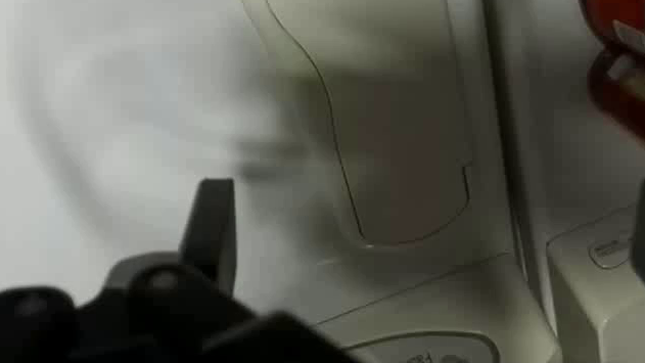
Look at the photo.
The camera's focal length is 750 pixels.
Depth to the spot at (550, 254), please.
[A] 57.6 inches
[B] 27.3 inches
B
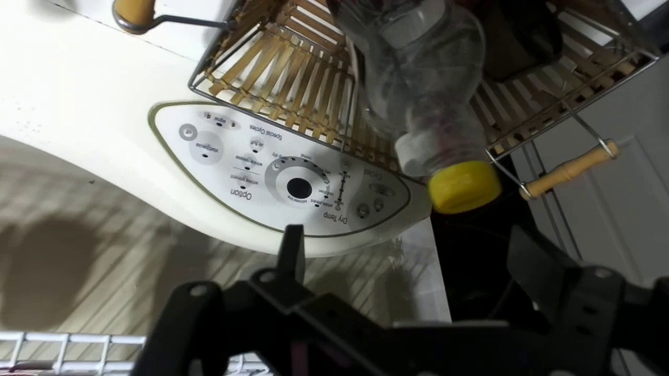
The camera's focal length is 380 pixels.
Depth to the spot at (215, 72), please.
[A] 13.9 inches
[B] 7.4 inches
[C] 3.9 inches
A
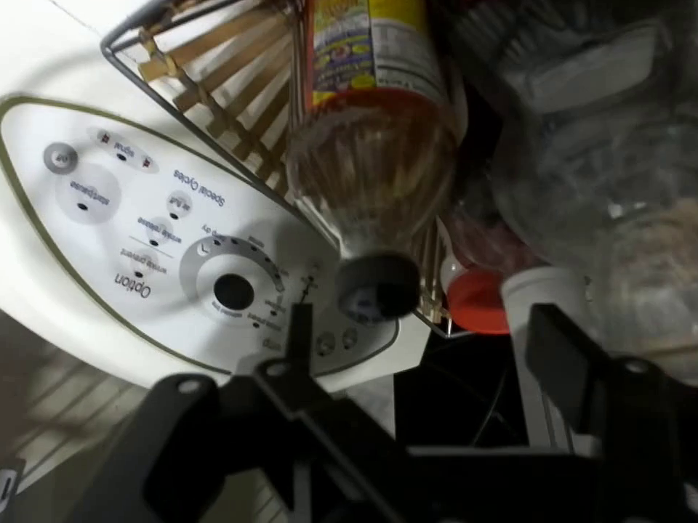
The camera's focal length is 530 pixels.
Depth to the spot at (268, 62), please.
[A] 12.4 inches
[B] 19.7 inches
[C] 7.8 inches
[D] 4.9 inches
A
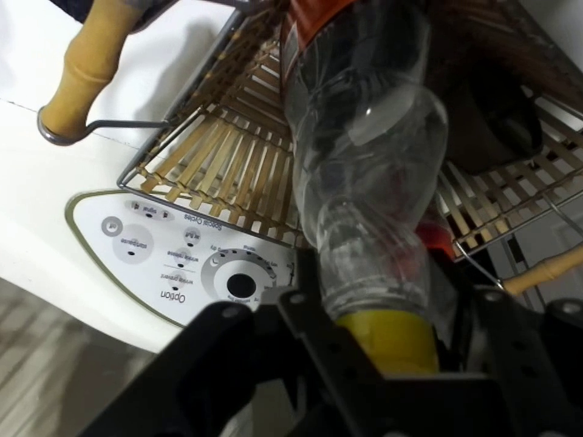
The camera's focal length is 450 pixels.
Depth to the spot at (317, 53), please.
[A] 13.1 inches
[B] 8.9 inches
B
